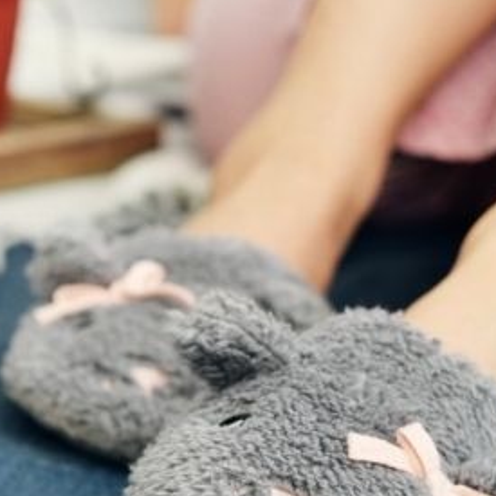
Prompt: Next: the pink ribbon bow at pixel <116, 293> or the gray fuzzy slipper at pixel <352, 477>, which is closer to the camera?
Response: The gray fuzzy slipper

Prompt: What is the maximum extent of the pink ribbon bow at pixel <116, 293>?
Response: 6.5 centimeters

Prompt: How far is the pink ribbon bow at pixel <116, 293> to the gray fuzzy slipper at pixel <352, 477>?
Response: 17.7 centimeters

